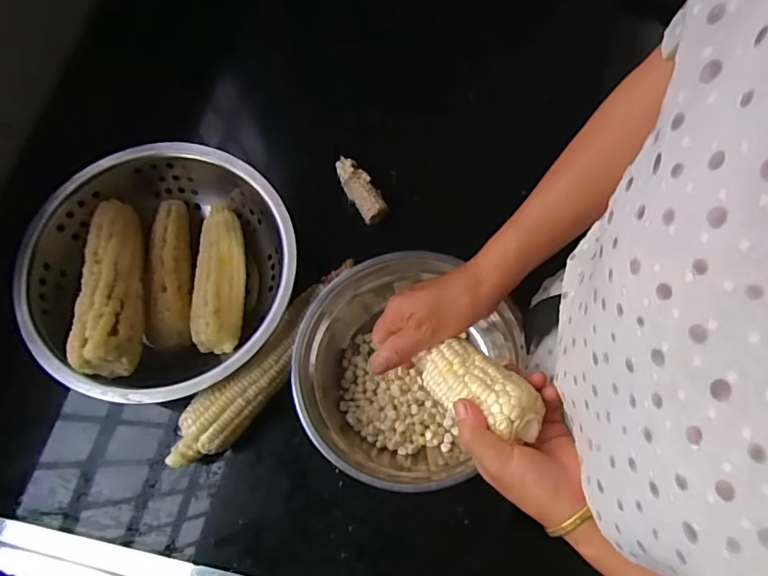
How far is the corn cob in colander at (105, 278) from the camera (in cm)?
49.6
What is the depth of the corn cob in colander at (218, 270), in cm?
52.8
